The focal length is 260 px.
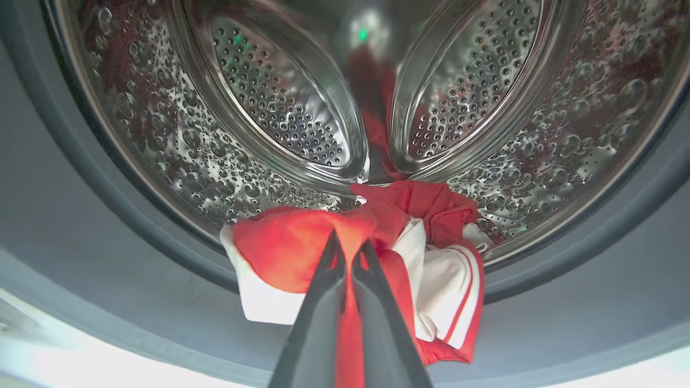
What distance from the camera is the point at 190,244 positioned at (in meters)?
0.188

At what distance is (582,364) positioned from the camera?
0.454ft

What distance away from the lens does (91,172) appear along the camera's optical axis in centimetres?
13.5

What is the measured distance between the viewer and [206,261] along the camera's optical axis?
19.0 centimetres

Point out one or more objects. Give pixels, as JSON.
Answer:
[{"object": "clothes", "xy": [291, 247]}, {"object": "dimpled steel drum", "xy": [280, 107]}]

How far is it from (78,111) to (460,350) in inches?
10.15

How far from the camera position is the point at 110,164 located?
148 millimetres

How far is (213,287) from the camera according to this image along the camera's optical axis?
0.181 meters

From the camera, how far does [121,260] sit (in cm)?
14.2

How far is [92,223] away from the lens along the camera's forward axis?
13.2cm

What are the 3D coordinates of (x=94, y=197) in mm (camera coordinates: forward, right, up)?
(135, -135, 6)

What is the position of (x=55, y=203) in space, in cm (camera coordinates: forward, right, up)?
(11.2, -13.3, 0.2)
